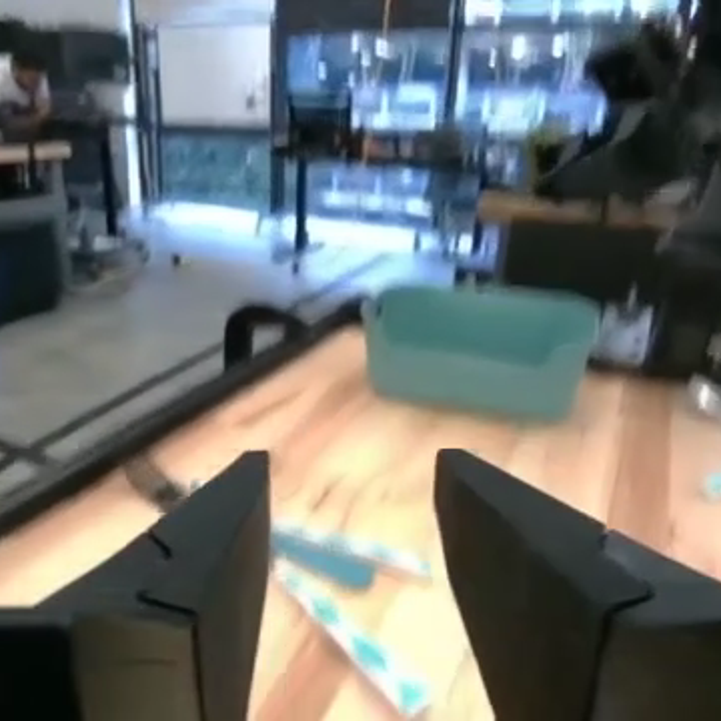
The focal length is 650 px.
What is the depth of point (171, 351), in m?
2.966
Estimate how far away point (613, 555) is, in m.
0.068
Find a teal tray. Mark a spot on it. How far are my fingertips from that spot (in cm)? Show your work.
Where the fingertips would meet: at (353, 480), depth ≈ 11.0 cm
Teal tray: at (457, 367), depth ≈ 56.3 cm
Forward = object depth - fingertip depth = 56.3 - 11.0 = 45.3 cm
Right of the fingertips ≈ 13.2 cm
Down from the fingertips ≈ -1.8 cm
Distance = sqrt(forward^2 + right^2 + down^2) = sqrt(45.3^2 + 13.2^2 + (-1.8)^2) = 47.2 cm
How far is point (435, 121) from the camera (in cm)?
415.4
